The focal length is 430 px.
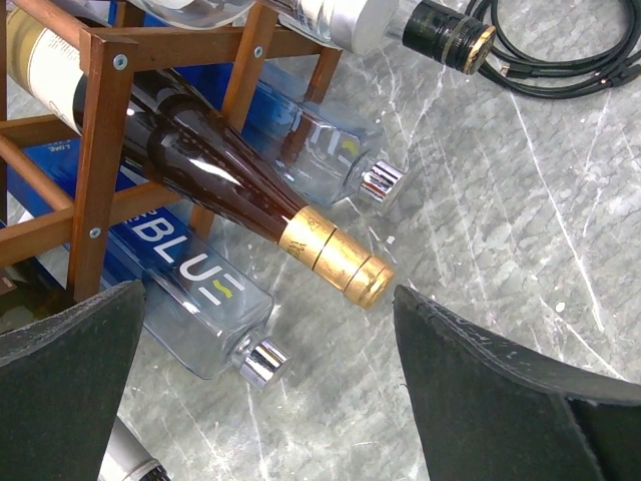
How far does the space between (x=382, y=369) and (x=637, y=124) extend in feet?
1.009

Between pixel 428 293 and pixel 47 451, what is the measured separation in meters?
0.321

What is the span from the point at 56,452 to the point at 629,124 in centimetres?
47.3

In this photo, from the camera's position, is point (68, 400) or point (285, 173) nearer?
point (68, 400)

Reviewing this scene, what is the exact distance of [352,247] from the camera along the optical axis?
9.39 inches

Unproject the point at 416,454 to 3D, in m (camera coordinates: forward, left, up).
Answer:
(0.334, -0.072, -0.163)

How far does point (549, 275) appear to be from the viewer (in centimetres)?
36.5

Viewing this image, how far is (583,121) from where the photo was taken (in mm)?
403

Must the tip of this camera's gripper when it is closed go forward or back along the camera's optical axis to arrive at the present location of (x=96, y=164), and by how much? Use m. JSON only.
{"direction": "forward", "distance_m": 0.074}

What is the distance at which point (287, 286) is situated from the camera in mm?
387

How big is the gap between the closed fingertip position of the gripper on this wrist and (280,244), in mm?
100

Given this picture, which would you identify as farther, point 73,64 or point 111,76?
point 73,64

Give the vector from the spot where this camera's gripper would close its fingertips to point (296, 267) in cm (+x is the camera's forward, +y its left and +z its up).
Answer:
(24.3, 0.4, -0.6)

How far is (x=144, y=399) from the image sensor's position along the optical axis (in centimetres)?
36.9

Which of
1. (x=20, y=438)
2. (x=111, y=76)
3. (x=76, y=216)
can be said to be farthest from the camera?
(x=76, y=216)

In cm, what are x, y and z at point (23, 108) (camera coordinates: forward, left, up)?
(47.9, 35.0, 15.5)

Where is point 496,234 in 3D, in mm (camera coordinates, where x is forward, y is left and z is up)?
(380, -149, 5)

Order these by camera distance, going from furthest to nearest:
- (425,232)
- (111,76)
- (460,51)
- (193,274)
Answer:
1. (425,232)
2. (193,274)
3. (460,51)
4. (111,76)

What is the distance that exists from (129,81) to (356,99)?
0.888 feet

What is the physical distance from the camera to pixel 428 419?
0.383ft

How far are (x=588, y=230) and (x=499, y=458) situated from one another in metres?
0.351

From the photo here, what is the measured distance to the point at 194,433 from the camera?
0.355 m

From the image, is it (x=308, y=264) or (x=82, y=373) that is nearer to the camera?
(x=82, y=373)

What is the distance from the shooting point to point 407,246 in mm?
386

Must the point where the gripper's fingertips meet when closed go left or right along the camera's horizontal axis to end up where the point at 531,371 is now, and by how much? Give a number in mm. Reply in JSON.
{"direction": "right", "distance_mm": 56}

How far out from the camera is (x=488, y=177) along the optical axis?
39.7cm
